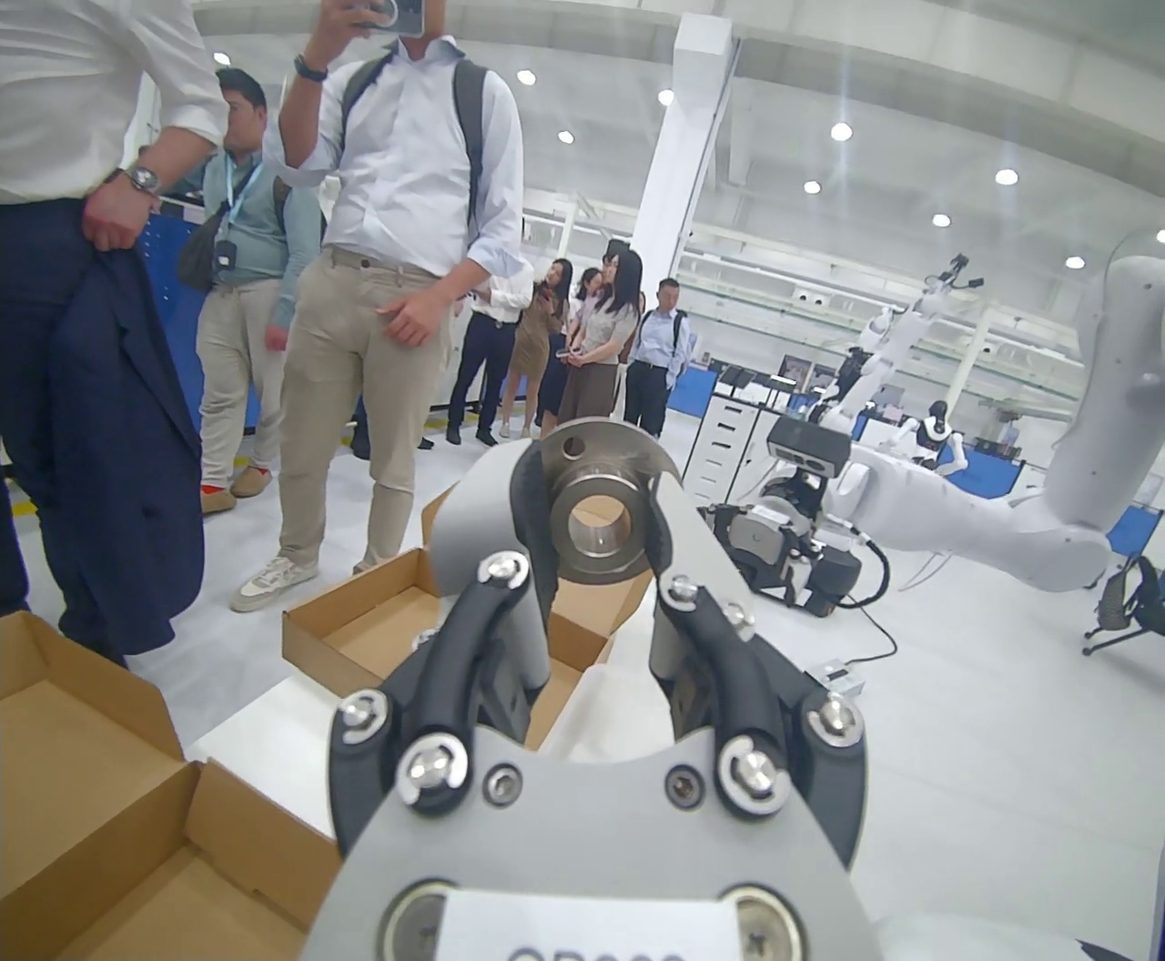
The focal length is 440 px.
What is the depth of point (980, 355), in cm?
478.8
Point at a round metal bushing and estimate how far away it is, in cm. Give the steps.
Location: (601, 459)
Edge pixels: (603, 419), (625, 580)
Size in the image = sqrt((625 - 603)^2 + (580 - 419)^2) = 162 px
Physical size ≈ 5.1 cm
Depth = focal length * physical size / size in the image = 440 * 5.1 / 162 = 13.9 cm
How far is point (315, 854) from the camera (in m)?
0.282
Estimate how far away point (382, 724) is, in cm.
7.1
